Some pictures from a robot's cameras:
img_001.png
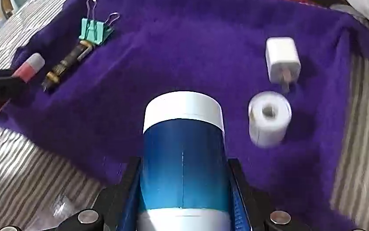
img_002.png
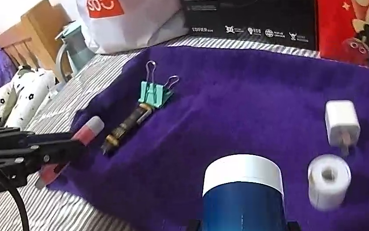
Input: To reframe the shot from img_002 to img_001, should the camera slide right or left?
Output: Right
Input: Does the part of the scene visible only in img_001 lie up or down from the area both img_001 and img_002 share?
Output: Down
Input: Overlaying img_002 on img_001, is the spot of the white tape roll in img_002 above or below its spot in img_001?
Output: Below
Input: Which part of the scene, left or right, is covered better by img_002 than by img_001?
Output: Left
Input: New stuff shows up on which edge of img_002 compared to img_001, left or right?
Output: Left
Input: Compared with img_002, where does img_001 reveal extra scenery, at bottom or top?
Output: Bottom
